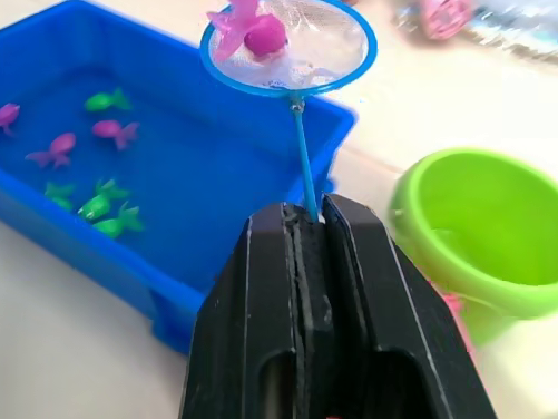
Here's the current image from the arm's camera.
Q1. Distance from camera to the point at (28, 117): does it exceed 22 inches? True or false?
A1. False.

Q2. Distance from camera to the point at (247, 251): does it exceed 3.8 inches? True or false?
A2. False.

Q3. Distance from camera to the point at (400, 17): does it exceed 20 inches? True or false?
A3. True.

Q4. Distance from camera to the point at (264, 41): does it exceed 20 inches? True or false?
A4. False.

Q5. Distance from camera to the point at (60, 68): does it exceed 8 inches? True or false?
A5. True.

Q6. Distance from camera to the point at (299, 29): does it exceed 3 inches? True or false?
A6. True.

